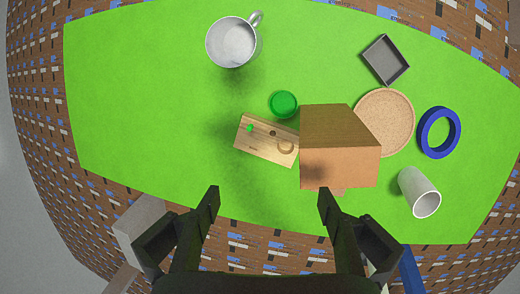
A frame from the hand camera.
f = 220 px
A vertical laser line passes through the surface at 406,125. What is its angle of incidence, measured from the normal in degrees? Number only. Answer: 23
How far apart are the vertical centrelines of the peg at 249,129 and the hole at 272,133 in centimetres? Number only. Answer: 4.1
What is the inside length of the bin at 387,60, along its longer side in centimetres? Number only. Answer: 6.9
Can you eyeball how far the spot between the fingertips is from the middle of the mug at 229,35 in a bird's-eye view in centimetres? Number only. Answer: 15.1
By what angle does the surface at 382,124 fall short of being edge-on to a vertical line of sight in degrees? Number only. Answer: 90
